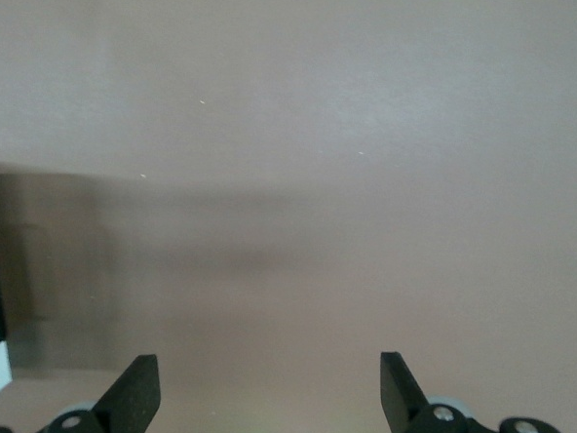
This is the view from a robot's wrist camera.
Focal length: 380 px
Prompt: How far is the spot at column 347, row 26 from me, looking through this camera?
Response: About 21.5 inches.

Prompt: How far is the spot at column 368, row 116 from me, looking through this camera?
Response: About 22.3 inches.

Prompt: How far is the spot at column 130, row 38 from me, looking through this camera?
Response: About 22.7 inches.

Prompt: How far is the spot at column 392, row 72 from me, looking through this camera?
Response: About 21.7 inches.

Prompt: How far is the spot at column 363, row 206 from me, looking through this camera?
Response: About 23.4 inches.

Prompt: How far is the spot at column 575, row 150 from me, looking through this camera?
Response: About 21.6 inches.

